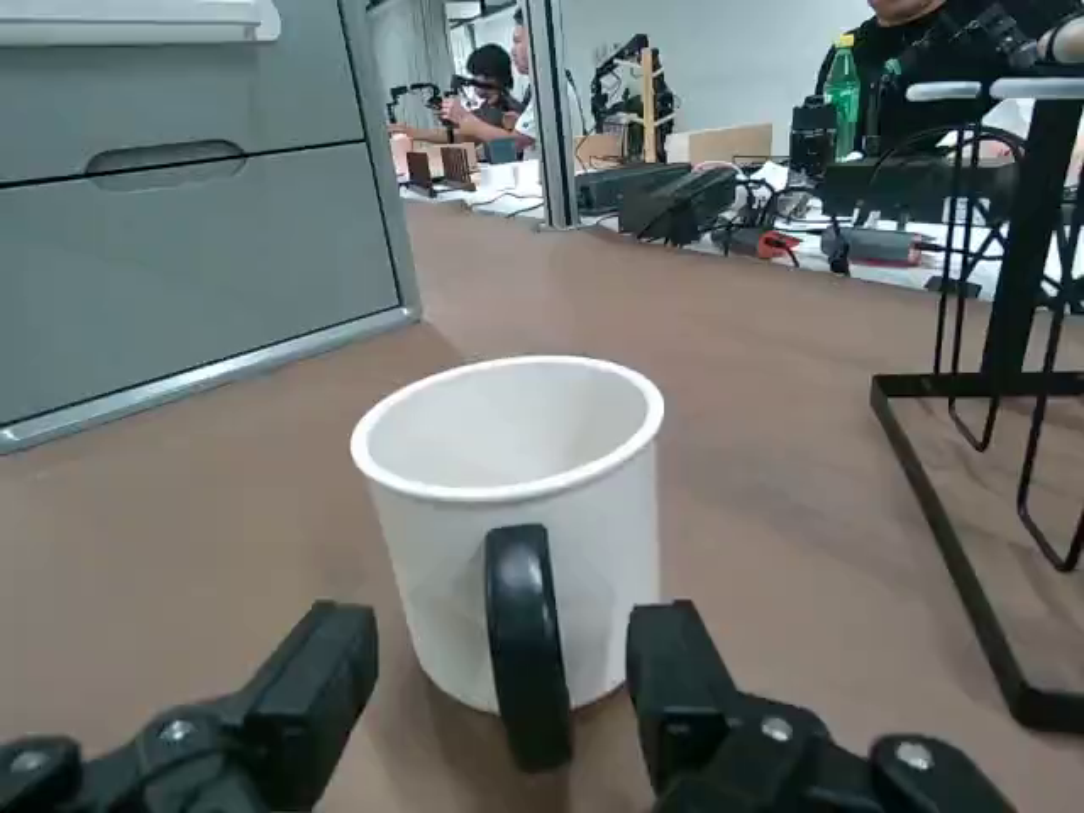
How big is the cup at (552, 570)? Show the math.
True size ≈ 12.1 cm
Edge pixels: (487, 362), (594, 701)
Size in pixels = √((594 - 487)² + (701 - 362)²) = 355 px
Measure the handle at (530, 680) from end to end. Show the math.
True size ≈ 5.9 cm
Edge pixels: (509, 526), (543, 770)
Size in pixels = √((543 - 509)² + (770 - 526)²) = 246 px
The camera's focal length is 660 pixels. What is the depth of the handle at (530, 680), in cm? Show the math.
Depth = focal length × true size / size in pixels = 660 × 5.9 / 246 = 15.8 cm
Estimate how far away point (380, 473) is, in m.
0.18
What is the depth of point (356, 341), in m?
0.59
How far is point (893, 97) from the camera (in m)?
1.19
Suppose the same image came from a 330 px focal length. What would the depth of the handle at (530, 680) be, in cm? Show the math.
Depth = focal length × true size / size in pixels = 330 × 5.9 / 246 = 7.9 cm
